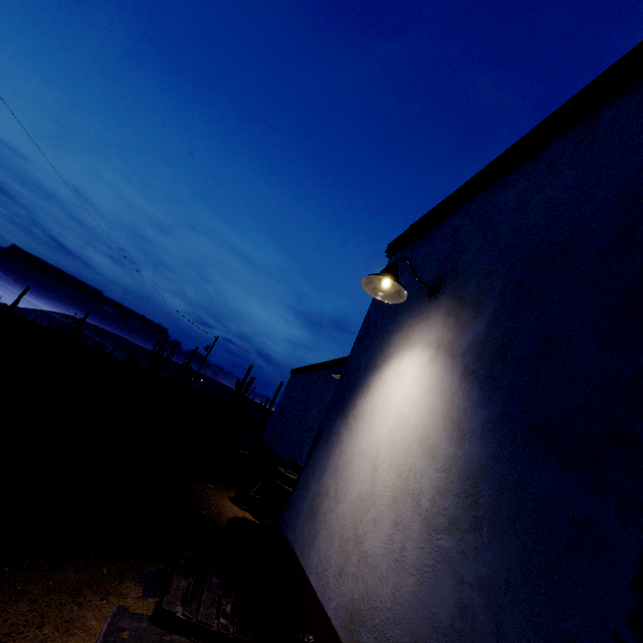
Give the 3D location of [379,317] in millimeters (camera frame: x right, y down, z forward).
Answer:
(764, -47, 4254)

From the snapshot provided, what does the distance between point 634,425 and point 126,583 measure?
3.97 meters

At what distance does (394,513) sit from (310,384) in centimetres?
947

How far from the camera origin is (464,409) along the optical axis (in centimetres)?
209

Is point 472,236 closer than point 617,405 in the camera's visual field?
No

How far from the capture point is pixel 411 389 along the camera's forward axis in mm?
2756

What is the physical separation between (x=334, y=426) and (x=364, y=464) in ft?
3.33

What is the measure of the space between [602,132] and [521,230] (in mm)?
775

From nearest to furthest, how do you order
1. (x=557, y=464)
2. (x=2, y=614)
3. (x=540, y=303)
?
(x=557, y=464) → (x=540, y=303) → (x=2, y=614)

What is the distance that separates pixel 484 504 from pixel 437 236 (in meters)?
3.02

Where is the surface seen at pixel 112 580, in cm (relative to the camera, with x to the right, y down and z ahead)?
(-190, 234, 291)

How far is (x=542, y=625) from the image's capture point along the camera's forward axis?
1.21 meters

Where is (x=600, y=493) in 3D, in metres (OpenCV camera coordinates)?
(1.08, 0.67, 1.25)

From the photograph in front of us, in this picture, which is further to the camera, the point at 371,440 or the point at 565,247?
the point at 371,440

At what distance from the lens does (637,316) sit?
4.73 feet

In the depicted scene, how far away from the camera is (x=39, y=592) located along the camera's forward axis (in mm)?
2420

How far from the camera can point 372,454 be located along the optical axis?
279cm

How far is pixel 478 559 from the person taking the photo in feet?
5.04

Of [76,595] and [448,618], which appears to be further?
[76,595]

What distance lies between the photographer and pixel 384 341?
3.75 meters

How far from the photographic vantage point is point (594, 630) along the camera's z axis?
3.54 ft

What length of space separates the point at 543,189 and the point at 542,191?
2cm

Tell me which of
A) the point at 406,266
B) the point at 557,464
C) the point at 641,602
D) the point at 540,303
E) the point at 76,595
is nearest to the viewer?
the point at 641,602
